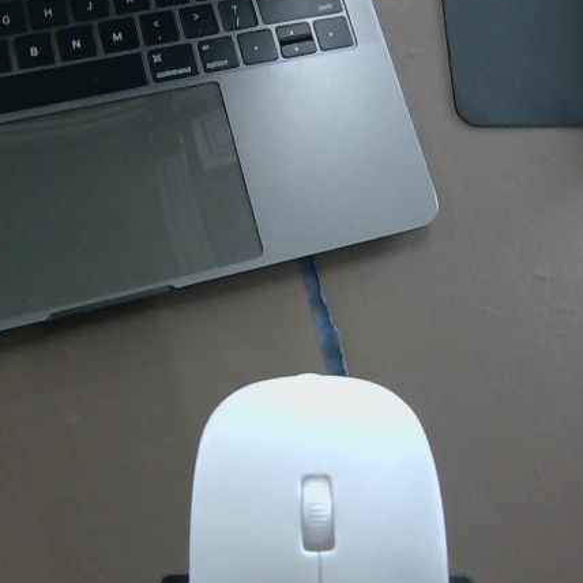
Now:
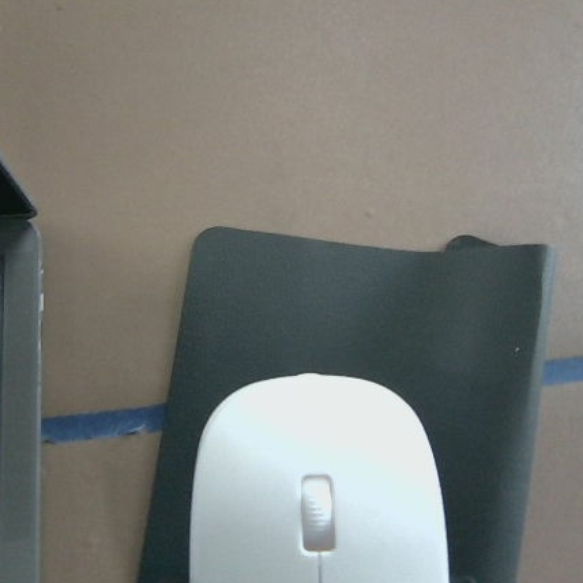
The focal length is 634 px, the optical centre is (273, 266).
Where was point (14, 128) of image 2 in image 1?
out of view
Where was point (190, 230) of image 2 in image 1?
out of view
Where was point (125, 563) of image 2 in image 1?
[441, 58]
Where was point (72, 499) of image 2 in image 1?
[393, 23]
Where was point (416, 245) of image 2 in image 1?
out of view
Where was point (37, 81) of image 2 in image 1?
out of view
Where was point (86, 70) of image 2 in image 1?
out of view
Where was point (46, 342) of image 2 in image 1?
out of view
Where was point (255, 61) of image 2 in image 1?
out of view
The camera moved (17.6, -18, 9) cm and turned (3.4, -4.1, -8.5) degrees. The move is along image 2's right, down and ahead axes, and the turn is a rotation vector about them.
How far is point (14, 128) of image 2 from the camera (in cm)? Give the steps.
Same point in image 1: out of view, so can't triangulate
Depth by eye ≈ 27.5 cm
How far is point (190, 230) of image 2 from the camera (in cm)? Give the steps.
Same point in image 1: out of view, so can't triangulate
Depth by eye ≈ 26.8 cm
